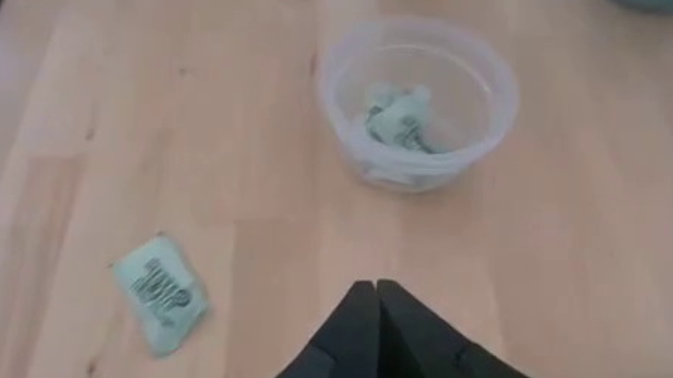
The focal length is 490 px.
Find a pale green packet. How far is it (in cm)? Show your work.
Location: (160, 287)
Edges: (134, 308), (195, 280)
Size in pixels = √((195 − 134)² + (308 − 280)²) = 67 px
Real size ≈ 3.4 cm
Depth = focal length × real size / size in pixels = 490 × 3.4 / 67 = 24.9 cm
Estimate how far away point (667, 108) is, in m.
0.333
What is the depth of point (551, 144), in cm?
31.3
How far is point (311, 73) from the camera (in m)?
0.333
